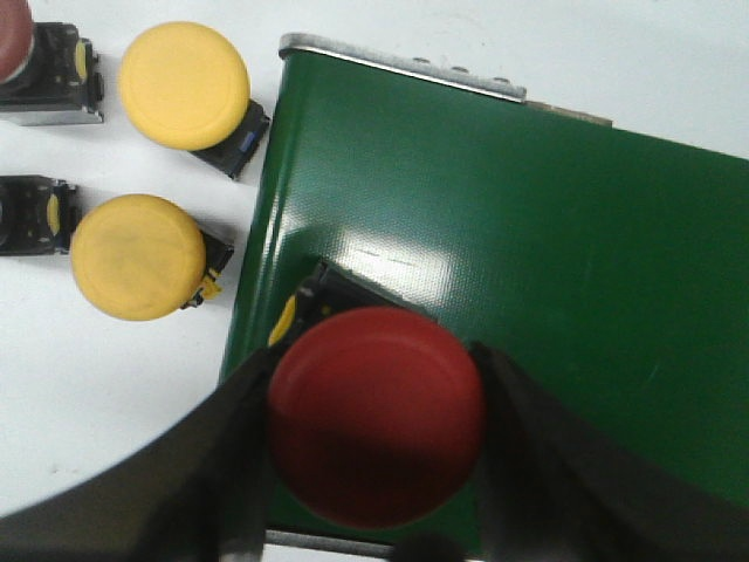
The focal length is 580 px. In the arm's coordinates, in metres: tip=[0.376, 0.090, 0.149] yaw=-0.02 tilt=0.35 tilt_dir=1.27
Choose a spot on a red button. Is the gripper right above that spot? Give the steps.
Red button: at (376, 395)
Going straight down, the gripper lands at: (373, 421)
Offset right in the picture ~ -0.002 m
Offset up in the picture ~ 0.010 m
Picture right, in the arm's axes = (cos(yaw), sin(yaw)) = (cos(-0.02), sin(-0.02)) = (1.000, -0.020)
Picture up, in the arm's axes = (-sin(yaw), cos(yaw)) = (0.020, 1.000)
Move = offset right * picture right + offset up * picture up = -0.002 * (1.000, -0.020) + 0.010 * (0.020, 1.000) = (-0.002, 0.010) m
Target = tip + move = (0.376, 0.090) + (-0.002, 0.010) = (0.374, 0.100) m
Distance to move = sqrt((-0.002)**2 + 0.010**2) = 0.010 m
Lined up (within 0.02 m)? 0.010 < 0.02, so yes
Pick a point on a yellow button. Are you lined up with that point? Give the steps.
Yellow button: at (183, 75)
Going straight down, the gripper lands at: (373, 421)
Offset right in the picture ~ -0.053 m
Offset up in the picture ~ 0.084 m
Picture right, in the arm's axes = (cos(yaw), sin(yaw)) = (cos(-0.02), sin(-0.02)) = (1.000, -0.020)
Picture up, in the arm's axes = (-sin(yaw), cos(yaw)) = (0.020, 1.000)
Move = offset right * picture right + offset up * picture up = -0.053 * (1.000, -0.020) + 0.084 * (0.020, 1.000) = (-0.051, 0.085) m
Target = tip + move = (0.376, 0.090) + (-0.051, 0.085) = (0.325, 0.175) m
Distance to move = sqrt((-0.051)**2 + 0.085**2) = 0.099 m
Lined up (within 0.02 m)? 0.099 >= 0.02, so no
